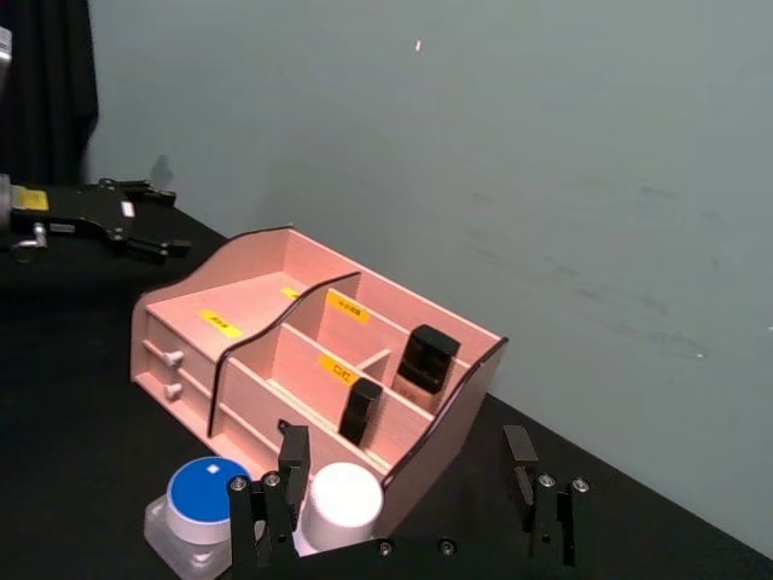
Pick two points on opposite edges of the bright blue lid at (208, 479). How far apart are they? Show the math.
True size ≈ 4.5 cm
Edge pixels: (190, 518), (219, 457)
Size in the image = sqrt((219 - 190)^2 + (518 - 457)^2) = 68 px
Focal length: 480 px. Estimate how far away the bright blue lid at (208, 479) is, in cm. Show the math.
Depth = focal length * true size / size in the image = 480 * 4.5 / 68 = 31.8 cm
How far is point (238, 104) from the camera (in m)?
0.752
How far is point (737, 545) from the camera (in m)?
0.485
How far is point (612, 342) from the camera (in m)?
0.525
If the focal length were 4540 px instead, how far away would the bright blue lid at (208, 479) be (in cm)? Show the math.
Depth = focal length * true size / size in the image = 4540 * 4.5 / 68 = 300.4 cm
